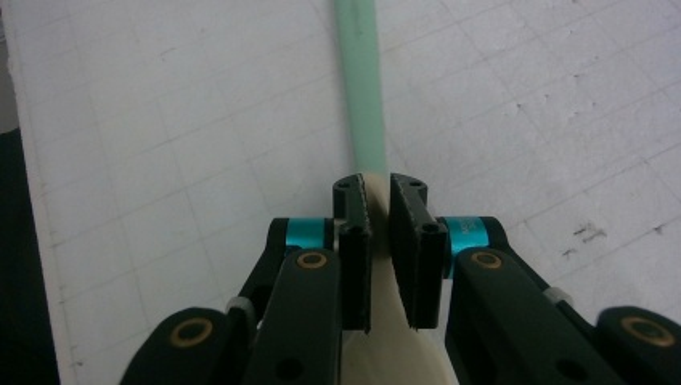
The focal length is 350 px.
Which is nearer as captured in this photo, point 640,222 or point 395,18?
point 640,222

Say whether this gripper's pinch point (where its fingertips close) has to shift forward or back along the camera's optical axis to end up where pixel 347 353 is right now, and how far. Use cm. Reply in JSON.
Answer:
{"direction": "back", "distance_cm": 2.7}

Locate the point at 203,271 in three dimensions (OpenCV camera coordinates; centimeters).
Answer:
(-4.3, 2.5, 11.0)

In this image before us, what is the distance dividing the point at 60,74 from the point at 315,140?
0.11 meters

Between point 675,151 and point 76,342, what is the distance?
0.20 metres

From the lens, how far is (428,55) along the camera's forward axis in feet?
0.43

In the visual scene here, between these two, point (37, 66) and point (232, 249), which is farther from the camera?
point (37, 66)

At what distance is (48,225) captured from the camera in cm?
11.8

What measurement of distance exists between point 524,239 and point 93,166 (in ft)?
0.49

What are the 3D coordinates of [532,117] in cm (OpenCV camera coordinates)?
(6.7, -2.6, 12.1)

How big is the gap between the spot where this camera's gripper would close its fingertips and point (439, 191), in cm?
2.5

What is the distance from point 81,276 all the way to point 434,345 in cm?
11.0

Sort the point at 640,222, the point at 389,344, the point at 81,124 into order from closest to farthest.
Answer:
the point at 389,344
the point at 640,222
the point at 81,124

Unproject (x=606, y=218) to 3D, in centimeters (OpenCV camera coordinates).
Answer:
(8.3, 0.8, 10.9)

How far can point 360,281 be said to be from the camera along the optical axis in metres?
0.07

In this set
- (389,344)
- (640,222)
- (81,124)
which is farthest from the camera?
(81,124)

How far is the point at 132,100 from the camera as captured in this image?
13.3 centimetres

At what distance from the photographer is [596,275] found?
0.339 feet

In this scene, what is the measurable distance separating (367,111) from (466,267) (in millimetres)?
75

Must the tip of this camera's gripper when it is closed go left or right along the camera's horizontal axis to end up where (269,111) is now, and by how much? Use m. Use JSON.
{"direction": "left", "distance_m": 0.035}

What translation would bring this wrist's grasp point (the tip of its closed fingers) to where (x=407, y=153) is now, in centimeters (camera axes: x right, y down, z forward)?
(1.4, -2.0, 0.7)

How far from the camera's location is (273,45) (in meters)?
0.14

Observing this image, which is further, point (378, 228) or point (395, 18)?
point (395, 18)

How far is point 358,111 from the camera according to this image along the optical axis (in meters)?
0.13

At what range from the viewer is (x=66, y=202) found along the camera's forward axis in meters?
0.12

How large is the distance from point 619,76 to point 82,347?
20.0 centimetres

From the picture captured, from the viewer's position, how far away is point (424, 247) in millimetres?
72
